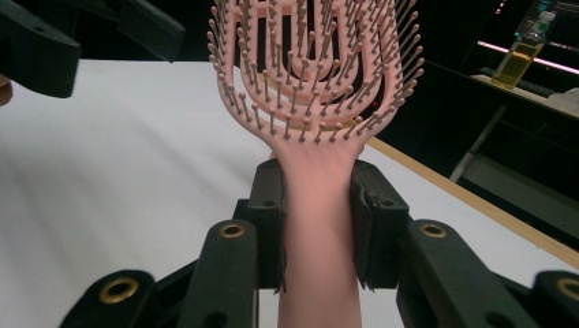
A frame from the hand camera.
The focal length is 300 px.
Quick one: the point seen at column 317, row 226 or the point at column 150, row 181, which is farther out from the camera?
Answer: the point at column 150, row 181
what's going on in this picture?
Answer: a black gripper is holding a pink hairbrush by its handle over a white table, with a dark background and a bottle of yellowish liquid off to the side.
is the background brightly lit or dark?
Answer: the background at the top is mostly dark, while the table surface is much brighter.
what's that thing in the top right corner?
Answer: it looks like a clear bottle with yellowish liquid in it.
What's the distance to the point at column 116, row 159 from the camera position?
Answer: 27.3 centimetres
